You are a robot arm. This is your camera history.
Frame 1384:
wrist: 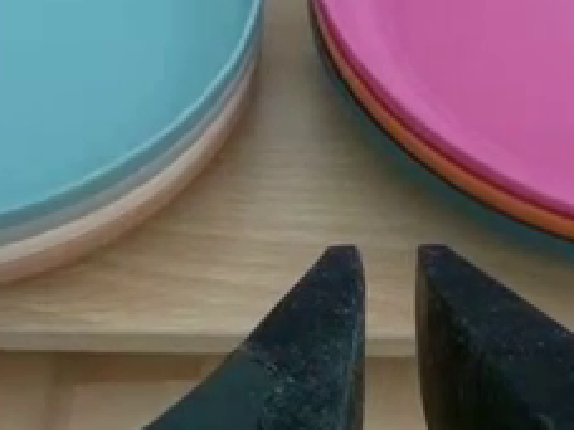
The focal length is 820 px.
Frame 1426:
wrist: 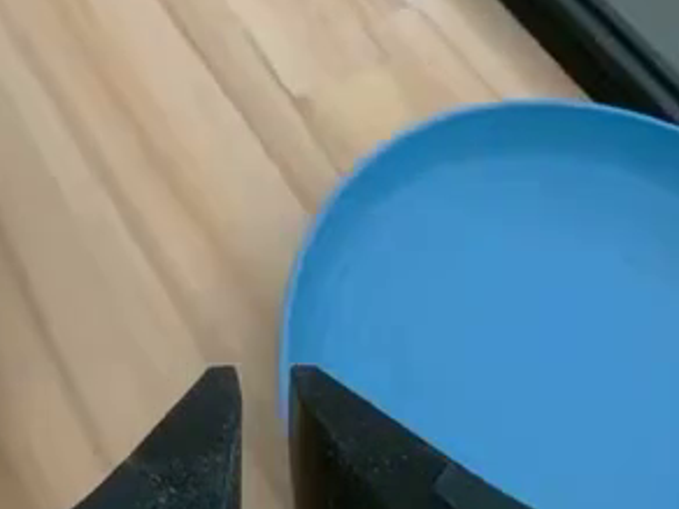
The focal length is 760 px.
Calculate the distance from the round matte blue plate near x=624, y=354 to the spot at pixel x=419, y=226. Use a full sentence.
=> The segment joining the round matte blue plate near x=624, y=354 and the spot at pixel x=419, y=226 has a length of 7.6 centimeters.
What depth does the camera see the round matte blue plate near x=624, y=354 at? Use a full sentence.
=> The photo places the round matte blue plate near x=624, y=354 at a depth of 26.2 centimeters.
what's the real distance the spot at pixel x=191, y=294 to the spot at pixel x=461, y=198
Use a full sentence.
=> The 3D distance between the spot at pixel x=191, y=294 and the spot at pixel x=461, y=198 comes to 9.9 centimeters.
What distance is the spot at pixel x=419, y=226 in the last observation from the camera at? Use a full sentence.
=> The spot at pixel x=419, y=226 in the last observation is at a depth of 26.1 centimeters.
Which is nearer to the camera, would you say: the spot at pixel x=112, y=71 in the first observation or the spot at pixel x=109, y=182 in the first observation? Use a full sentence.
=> Of the spot at pixel x=112, y=71 in the first observation and the spot at pixel x=109, y=182 in the first observation, the one in front from the camera's view is the spot at pixel x=109, y=182 in the first observation.
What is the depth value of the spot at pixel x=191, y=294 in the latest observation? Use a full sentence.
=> The camera sees the spot at pixel x=191, y=294 in the latest observation at a depth of 23.3 centimeters.
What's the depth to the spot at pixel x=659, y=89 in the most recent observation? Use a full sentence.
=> The range from the camera to the spot at pixel x=659, y=89 in the most recent observation is 31.4 centimeters.
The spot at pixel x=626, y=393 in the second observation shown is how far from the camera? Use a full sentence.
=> By my estimate, the spot at pixel x=626, y=393 in the second observation shown is 25.5 centimeters from the camera.
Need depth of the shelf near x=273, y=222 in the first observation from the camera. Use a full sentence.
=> The shelf near x=273, y=222 in the first observation has a depth from the camera of 24.2 centimeters.
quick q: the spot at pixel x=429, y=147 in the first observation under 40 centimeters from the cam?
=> yes
